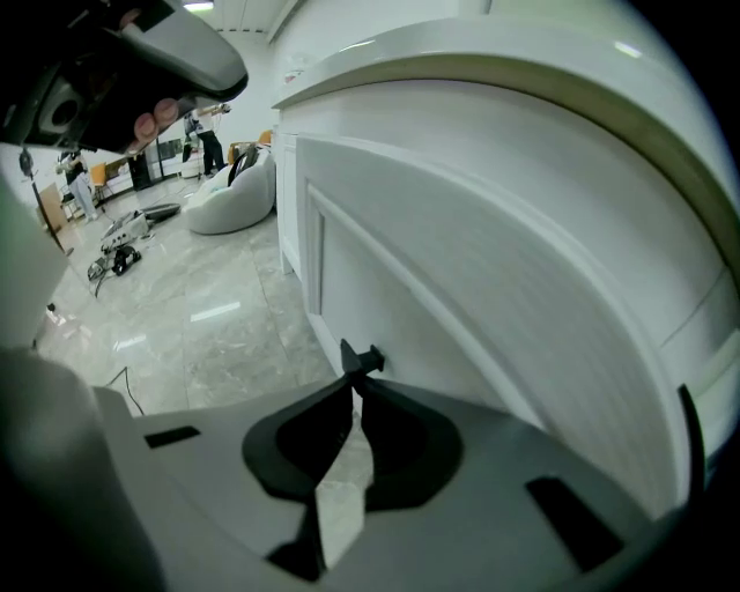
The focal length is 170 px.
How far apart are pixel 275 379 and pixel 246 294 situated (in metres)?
0.475

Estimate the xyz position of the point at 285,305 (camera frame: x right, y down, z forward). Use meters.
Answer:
(-0.365, 0.043, 0.775)

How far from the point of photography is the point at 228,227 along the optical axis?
1112 millimetres

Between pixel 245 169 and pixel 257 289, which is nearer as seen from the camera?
pixel 257 289

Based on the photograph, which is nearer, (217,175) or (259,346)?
(259,346)

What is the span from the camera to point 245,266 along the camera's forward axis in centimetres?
91.7

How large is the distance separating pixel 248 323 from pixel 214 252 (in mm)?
724

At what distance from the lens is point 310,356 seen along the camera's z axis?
24.93 inches

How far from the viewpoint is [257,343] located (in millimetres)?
626

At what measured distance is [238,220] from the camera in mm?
1124

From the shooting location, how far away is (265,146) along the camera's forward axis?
1.237 meters

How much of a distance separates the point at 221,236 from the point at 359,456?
1.598 meters

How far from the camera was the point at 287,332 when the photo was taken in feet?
2.250

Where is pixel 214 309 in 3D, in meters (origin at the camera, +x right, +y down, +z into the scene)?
(-0.715, 0.061, 0.690)

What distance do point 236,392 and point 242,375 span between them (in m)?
0.067

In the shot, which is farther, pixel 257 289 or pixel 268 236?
pixel 268 236

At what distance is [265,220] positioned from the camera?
1.307 metres
